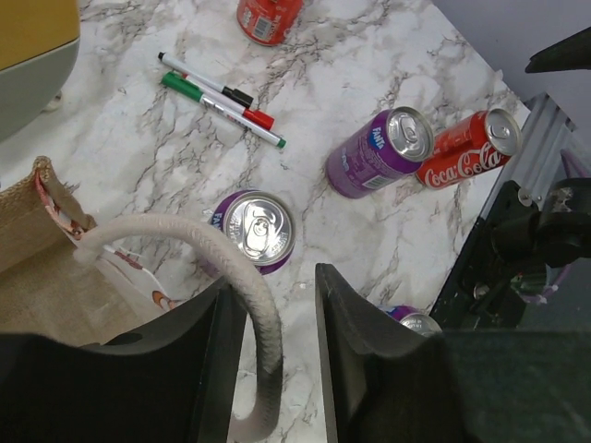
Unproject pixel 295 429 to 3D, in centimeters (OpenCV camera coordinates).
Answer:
(-0.4, 19.8, 35.0)

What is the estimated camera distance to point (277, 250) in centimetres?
26.0

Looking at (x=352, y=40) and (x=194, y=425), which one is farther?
(x=352, y=40)

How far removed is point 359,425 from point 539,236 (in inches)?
17.33

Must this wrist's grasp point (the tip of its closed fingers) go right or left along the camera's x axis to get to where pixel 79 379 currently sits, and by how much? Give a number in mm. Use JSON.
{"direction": "left", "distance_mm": 18}

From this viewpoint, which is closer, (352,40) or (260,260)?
(260,260)

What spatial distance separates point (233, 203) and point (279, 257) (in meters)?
0.050

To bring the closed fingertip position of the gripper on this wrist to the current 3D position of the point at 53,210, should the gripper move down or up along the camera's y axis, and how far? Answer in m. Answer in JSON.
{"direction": "up", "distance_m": 0.026}

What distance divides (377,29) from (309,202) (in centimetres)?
28.5

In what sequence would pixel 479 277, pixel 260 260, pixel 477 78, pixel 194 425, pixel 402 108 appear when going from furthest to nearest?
pixel 477 78, pixel 479 277, pixel 402 108, pixel 260 260, pixel 194 425

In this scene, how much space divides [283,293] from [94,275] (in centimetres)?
17.5

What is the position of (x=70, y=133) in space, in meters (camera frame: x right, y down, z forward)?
(-0.207, -0.085, 0.326)

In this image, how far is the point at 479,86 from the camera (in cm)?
56.4

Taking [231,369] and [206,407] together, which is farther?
[231,369]

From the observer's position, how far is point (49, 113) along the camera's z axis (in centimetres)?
32.2

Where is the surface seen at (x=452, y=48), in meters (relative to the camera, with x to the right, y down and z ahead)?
(0.238, -0.276, 0.557)

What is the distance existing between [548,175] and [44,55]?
2.202 ft

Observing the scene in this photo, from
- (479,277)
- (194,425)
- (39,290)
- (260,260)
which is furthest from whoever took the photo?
(479,277)

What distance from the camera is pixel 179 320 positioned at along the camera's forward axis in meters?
0.086

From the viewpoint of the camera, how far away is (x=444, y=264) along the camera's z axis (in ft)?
1.521

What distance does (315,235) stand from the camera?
40.1 cm

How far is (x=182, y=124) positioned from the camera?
36.7 cm

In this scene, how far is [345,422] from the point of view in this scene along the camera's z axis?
0.071m

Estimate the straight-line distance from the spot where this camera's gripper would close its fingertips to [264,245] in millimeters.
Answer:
108

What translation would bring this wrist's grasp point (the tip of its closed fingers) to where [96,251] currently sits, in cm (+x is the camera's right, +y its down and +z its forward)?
(-9.6, -0.6, 3.4)

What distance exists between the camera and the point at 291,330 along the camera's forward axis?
368 millimetres

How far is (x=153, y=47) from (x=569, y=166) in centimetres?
65.6
